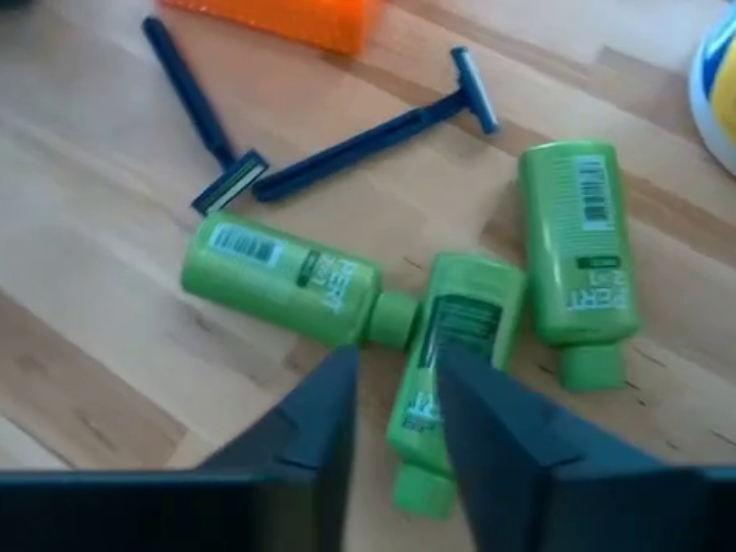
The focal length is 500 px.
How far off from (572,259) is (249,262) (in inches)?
4.95

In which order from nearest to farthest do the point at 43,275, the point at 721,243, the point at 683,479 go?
the point at 683,479 → the point at 721,243 → the point at 43,275

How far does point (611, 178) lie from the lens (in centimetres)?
19.7

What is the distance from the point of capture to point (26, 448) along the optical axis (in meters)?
0.216

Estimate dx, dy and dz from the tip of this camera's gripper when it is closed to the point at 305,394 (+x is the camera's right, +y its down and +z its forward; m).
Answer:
(-0.018, 0.001, -0.031)

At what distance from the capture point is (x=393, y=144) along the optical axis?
0.753 feet

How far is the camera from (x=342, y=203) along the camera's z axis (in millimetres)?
229

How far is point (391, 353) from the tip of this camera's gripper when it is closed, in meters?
0.104

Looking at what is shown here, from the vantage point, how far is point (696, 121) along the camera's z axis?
21.8 cm

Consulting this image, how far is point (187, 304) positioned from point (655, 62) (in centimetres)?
24.3

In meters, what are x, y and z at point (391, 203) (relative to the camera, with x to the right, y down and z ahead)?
(0.011, -0.033, 0.227)

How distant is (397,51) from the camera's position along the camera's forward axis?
0.799 ft

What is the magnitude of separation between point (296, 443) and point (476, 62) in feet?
0.734

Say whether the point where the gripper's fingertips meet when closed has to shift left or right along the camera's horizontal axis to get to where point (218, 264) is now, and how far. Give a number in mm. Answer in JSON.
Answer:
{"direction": "left", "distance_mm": 69}

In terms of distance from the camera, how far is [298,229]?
22.8cm

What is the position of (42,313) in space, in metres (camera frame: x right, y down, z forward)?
(-0.154, 0.018, 0.230)

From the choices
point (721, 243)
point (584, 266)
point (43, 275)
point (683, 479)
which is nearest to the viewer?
point (683, 479)

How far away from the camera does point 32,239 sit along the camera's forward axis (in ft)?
0.783

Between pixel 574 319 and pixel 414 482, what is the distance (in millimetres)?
84

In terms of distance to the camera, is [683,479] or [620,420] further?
[620,420]

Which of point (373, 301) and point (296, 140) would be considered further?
point (296, 140)

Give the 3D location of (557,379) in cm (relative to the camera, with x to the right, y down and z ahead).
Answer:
(7.7, 4.2, 20.4)

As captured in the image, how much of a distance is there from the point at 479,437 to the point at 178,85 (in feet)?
0.753

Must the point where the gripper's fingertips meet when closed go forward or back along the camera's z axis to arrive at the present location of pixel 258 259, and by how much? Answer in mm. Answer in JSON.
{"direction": "forward", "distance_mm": 90}

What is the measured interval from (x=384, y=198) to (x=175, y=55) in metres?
0.129

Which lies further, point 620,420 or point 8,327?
point 8,327

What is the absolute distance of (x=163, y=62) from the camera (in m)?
0.245
